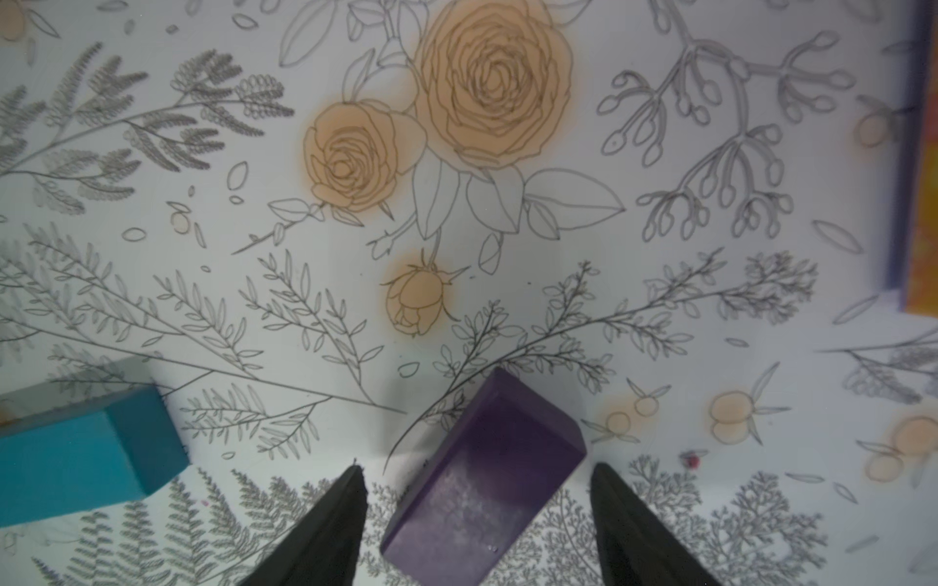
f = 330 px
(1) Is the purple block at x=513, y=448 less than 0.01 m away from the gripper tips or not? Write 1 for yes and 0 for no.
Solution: 0
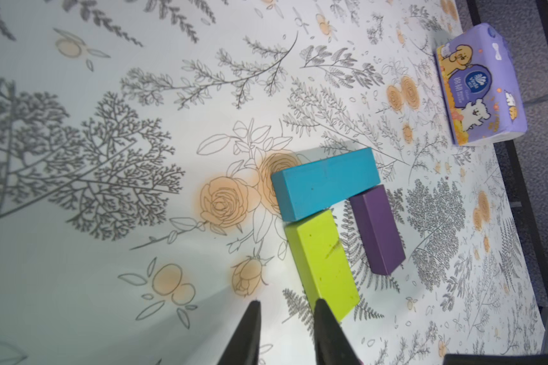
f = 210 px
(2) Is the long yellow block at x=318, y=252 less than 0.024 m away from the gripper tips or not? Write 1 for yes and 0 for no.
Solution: 0
